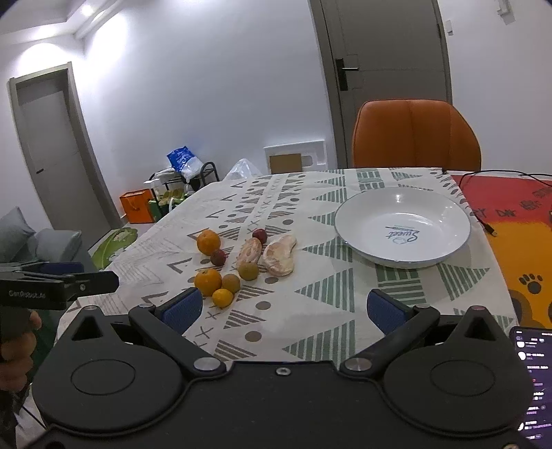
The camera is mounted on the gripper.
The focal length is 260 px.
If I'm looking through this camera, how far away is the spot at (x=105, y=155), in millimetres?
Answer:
2261 millimetres
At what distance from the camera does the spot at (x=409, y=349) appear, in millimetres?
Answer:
63 millimetres
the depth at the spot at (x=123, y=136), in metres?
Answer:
2.13 metres
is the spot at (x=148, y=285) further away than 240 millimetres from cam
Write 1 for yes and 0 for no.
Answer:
1
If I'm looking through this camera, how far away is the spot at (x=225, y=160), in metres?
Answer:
2.03 metres
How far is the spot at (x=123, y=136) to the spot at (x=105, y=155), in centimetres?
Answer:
39 centimetres
